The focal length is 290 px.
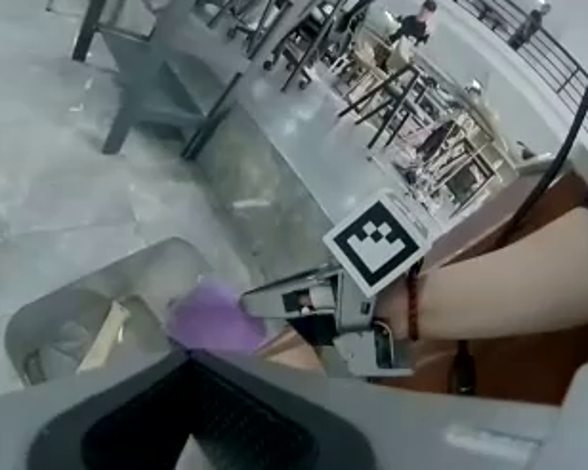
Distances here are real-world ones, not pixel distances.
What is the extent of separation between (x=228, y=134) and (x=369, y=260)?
2.927 ft

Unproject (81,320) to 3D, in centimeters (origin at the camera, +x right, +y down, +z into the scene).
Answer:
(-42.8, 19.5, 48.4)

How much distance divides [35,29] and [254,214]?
140.4cm

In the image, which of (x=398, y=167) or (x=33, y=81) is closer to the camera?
(x=33, y=81)

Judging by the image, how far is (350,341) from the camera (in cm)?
29.8

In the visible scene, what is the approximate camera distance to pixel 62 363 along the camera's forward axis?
409 mm

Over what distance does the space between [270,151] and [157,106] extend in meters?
0.403

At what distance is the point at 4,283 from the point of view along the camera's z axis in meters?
0.389

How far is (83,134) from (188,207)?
0.447 metres

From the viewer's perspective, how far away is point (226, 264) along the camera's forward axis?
3.064ft

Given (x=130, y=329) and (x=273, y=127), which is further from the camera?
(x=273, y=127)

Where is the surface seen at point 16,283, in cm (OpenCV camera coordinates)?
(-55.5, 12.0, 40.9)

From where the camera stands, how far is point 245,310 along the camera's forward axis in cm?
34.4

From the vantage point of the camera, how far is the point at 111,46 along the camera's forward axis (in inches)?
33.33

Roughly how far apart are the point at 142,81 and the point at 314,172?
650 mm

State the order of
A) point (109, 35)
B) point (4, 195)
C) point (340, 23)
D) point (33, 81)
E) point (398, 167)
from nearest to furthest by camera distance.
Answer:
1. point (4, 195)
2. point (33, 81)
3. point (109, 35)
4. point (340, 23)
5. point (398, 167)

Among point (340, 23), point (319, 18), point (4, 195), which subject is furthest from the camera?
point (340, 23)

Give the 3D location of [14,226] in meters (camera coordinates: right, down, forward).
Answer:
(-0.621, -0.007, 0.450)

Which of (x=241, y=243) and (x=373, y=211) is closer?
(x=373, y=211)

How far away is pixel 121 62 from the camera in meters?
0.826

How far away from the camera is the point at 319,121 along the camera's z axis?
1652 mm

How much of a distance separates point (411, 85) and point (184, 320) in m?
2.199

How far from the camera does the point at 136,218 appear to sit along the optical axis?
0.747m
